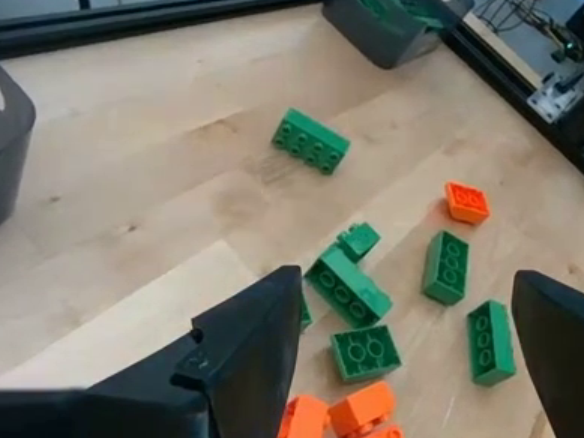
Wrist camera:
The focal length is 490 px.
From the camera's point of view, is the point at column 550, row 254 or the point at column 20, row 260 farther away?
My answer is the point at column 550, row 254.
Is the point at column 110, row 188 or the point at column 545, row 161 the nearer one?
The nearer one is the point at column 110, row 188.
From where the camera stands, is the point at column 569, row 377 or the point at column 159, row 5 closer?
The point at column 569, row 377 is in front.
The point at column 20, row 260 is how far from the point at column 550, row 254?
Close to 0.508 m.
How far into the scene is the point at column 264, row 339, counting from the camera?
Depth: 0.080 m.
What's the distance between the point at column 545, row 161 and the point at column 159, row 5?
I'd say 0.532 m.
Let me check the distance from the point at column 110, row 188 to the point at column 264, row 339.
I get 0.314 m.
